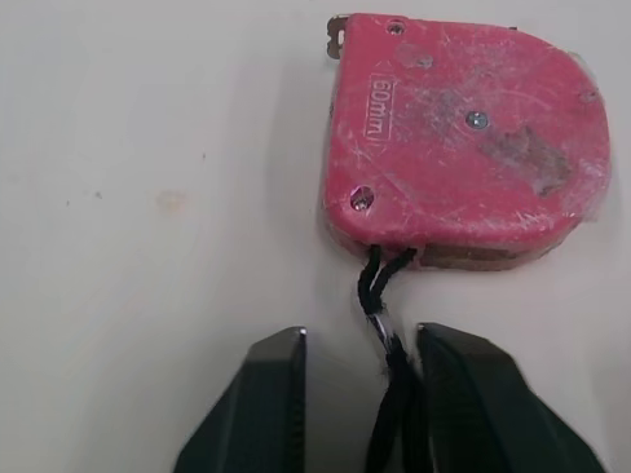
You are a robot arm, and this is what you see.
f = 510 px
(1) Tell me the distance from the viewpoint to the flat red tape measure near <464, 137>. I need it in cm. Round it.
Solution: About 11 centimetres from the camera.
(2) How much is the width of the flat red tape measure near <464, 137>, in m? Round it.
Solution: About 0.06 metres across.
